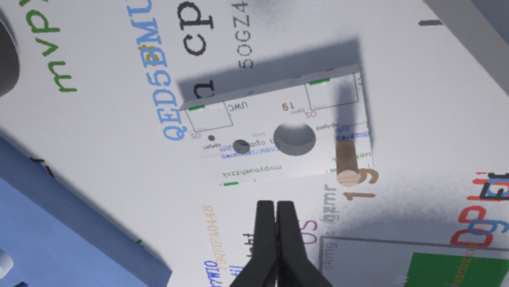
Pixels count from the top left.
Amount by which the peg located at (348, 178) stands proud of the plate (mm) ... 24
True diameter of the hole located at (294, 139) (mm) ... 22
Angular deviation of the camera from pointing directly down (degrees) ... 37
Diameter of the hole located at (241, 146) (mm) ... 10
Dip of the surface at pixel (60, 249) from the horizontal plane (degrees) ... 0
